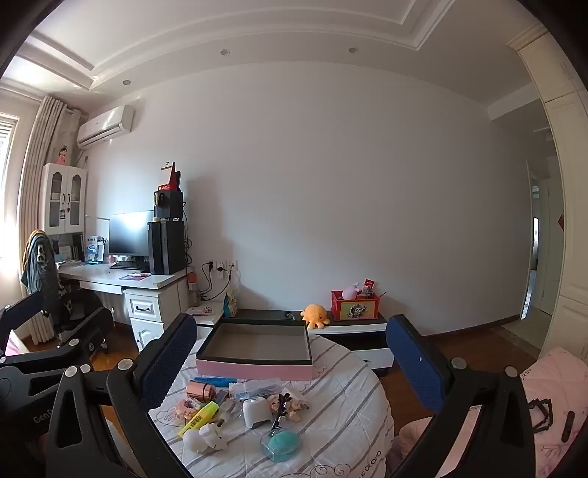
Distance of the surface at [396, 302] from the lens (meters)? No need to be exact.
approximately 1.7 m
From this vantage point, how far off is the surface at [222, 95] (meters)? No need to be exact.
approximately 1.6 m
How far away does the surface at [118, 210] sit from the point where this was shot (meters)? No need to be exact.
approximately 1.7 m
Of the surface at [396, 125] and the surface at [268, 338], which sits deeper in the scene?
the surface at [396, 125]
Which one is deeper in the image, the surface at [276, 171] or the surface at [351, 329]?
the surface at [276, 171]
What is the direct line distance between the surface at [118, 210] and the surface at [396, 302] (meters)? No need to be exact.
approximately 2.6 m
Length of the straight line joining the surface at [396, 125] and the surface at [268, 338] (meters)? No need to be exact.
approximately 1.9 m
